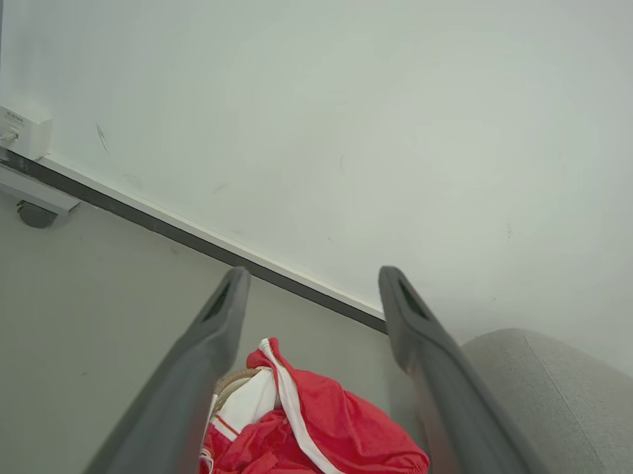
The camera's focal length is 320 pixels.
How much depth separates the spot at pixel (124, 298) from the spot at pixel (415, 211)? Report lengths in centimetres. Number only. 14.2
How much distance separates the camera from the spot at pixel (283, 66)? Report lengths in centimetres. Number only. 60.2
Is the spot at pixel (587, 58) in excess of 30 centimeters from the lens? Write 1 for yes and 0 for no. 1
Tell me the distance from the camera to the spot at pixel (611, 84). Report lengths in centimetres. Number only. 60.3
Camera-to-spot at pixel (438, 182) range? Report lengths in centimetres. Number only. 71.0
